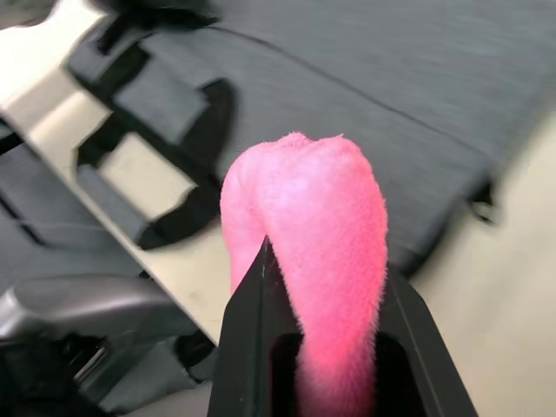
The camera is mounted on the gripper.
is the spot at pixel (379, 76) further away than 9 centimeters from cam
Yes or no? Yes
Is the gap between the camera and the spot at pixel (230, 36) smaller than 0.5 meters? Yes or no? Yes
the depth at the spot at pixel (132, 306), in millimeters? About 467 millimeters
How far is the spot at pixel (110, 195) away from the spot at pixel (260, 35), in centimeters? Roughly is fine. About 15 centimeters
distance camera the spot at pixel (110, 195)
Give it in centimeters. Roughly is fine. About 25 centimeters
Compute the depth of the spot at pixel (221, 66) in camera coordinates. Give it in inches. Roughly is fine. About 9 inches
